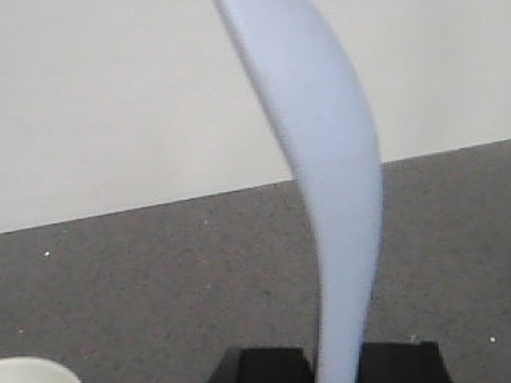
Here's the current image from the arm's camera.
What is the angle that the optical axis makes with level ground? Approx. 29°
